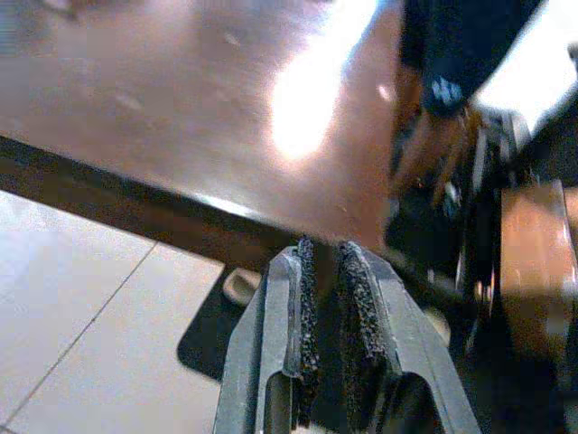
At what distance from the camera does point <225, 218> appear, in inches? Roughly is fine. 7 inches
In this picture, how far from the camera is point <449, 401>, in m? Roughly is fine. 0.06 metres
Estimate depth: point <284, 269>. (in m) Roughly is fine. 0.09 metres
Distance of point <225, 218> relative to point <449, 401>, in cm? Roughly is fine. 14 centimetres
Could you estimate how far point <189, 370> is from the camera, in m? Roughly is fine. 0.80 metres
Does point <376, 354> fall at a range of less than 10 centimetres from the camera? yes
